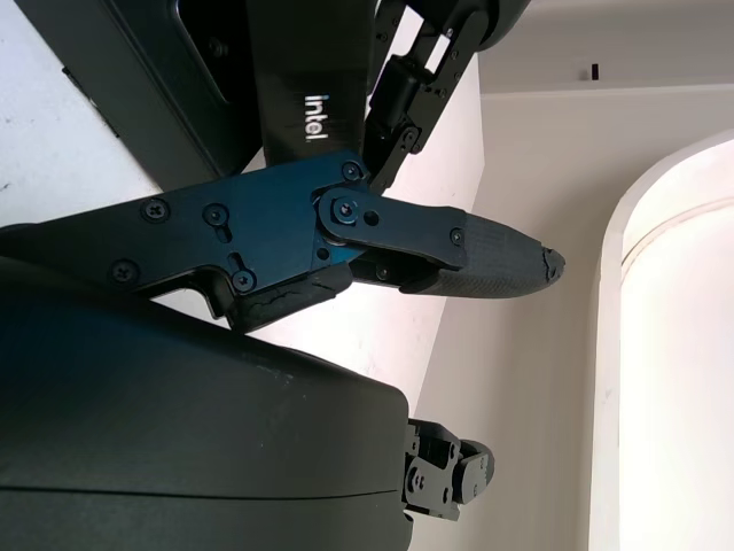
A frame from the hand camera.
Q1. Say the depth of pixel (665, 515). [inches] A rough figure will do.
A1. 26

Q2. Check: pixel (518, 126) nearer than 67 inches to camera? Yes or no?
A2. Yes.

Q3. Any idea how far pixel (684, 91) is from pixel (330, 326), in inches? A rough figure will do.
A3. 46

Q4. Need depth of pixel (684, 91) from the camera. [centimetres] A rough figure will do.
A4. 109

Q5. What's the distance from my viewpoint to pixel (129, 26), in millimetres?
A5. 144

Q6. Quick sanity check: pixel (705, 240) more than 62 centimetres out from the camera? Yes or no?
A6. Yes.

